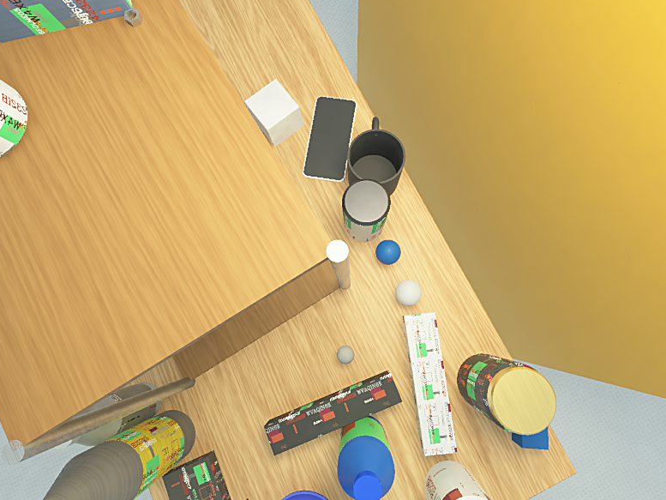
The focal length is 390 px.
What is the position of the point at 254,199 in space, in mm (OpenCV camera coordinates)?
(-65, -41, 318)

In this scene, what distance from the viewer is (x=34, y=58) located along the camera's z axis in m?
0.351

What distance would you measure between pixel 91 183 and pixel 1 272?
0.329 feet

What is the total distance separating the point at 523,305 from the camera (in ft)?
3.283

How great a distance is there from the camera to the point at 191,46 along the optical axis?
0.345 meters

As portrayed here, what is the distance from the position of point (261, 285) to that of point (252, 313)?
0.320 meters

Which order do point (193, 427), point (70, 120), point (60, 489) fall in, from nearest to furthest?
point (70, 120) < point (60, 489) < point (193, 427)

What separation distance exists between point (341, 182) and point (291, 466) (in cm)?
44.9

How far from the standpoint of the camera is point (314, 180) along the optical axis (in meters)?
0.655

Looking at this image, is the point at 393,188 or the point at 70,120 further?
the point at 393,188

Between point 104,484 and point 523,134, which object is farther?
point 523,134

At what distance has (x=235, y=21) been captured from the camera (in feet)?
2.348

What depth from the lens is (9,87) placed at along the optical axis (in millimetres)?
329

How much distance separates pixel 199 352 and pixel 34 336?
1.018 ft

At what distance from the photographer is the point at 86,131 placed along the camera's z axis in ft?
1.104

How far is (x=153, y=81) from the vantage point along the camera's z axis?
0.341 metres

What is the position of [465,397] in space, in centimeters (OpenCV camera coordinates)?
(19.0, 21.1, 55.2)
